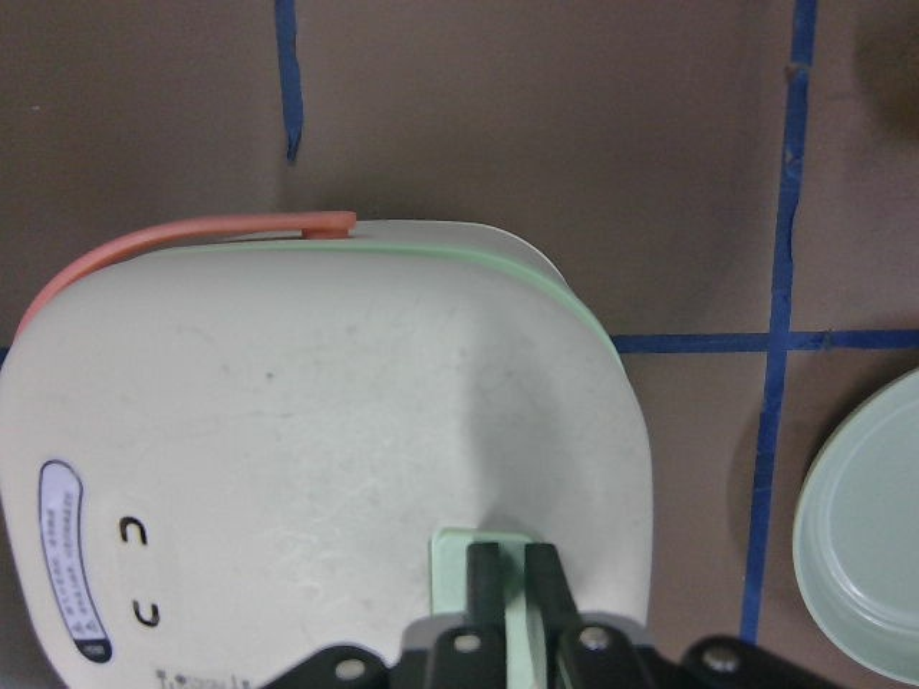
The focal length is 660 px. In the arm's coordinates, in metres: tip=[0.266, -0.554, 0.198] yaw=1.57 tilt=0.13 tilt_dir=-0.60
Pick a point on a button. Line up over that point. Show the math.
Button: pixel (453, 551)
Going straight down, the gripper lands at: (514, 378)
Gap right in the picture ≈ -0.015 m
Gap up in the picture ≈ 0.007 m (measured parallel to the ground, though from here the point appears below the landing spot)
Picture right, in the arm's axes = (cos(yaw), sin(yaw)) = (cos(1.57), sin(1.57)) = (0.001, 1.000)
Picture up, in the arm's axes = (-sin(yaw), cos(yaw)) = (-1.000, 0.001)
Move = gap right * picture right + gap up * picture up = -0.015 * (0.001, 1.000) + 0.007 * (-1.000, 0.001) = (-0.007, -0.015) m
Goal = tip + move = (0.266, -0.554) + (-0.007, -0.015) = (0.259, -0.569) m
Distance to move = sqrt((-0.007)^2 + (-0.015)^2) = 0.017 m
Lined up already (within 0.02 m)? 0.017 < 0.02, so yes
